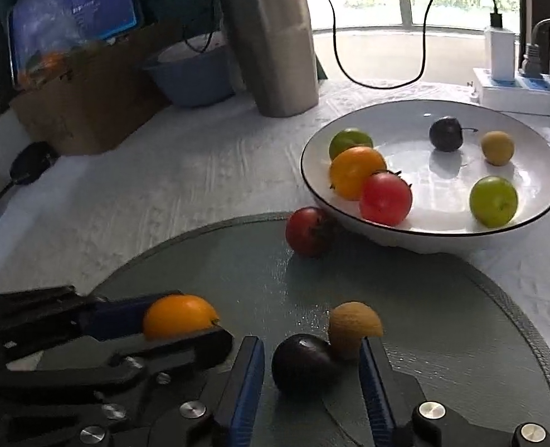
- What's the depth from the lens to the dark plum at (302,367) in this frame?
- About 12.2 centimetres
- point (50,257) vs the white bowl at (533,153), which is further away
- Point (50,257)
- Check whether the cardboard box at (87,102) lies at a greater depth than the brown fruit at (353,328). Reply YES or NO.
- YES
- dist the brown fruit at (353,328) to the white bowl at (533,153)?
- About 18.5 centimetres
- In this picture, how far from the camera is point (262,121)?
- About 36.7 centimetres
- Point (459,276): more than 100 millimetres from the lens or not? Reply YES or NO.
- YES
